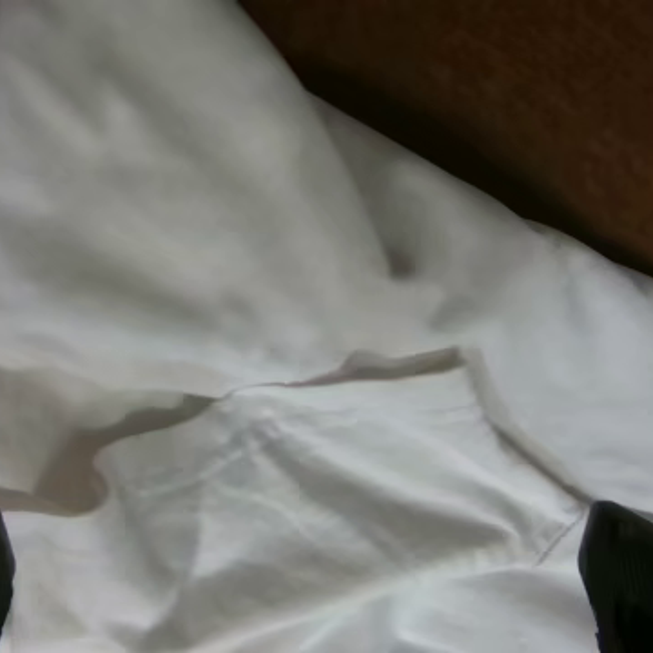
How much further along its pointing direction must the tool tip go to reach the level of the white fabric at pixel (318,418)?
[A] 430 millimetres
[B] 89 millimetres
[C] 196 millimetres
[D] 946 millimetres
B
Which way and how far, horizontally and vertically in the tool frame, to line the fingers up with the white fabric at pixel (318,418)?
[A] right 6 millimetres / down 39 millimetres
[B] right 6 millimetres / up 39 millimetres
A
